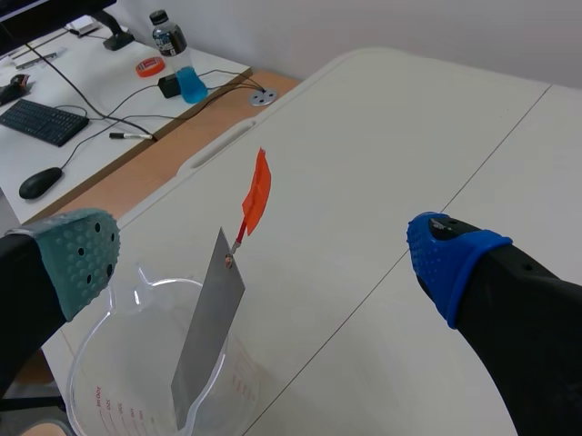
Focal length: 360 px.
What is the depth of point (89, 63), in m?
1.279
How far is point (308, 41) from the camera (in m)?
0.791
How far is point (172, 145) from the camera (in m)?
0.850
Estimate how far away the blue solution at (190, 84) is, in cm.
98.2
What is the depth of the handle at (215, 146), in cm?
46.7
